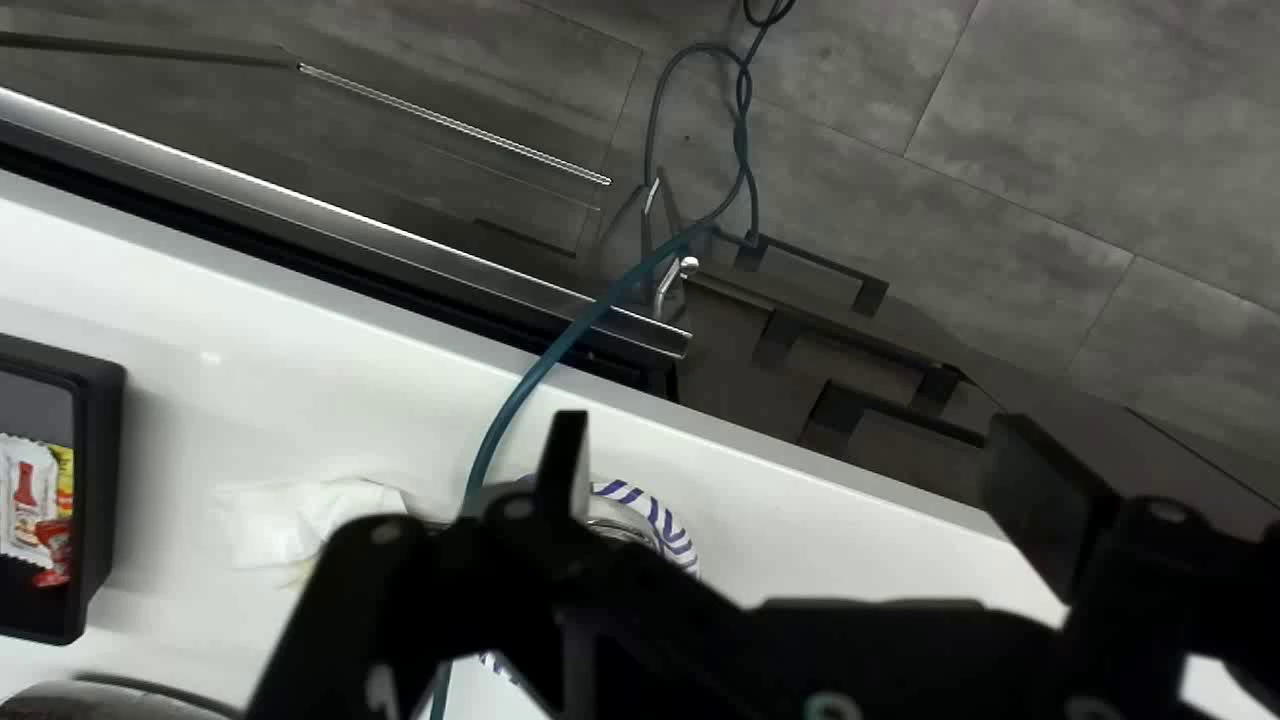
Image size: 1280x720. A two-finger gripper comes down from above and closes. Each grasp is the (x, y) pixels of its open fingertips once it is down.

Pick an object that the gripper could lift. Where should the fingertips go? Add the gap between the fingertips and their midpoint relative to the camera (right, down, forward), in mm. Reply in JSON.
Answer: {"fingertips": [[474, 414], [520, 438]], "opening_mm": 30, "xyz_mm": [-84, 37, 423]}

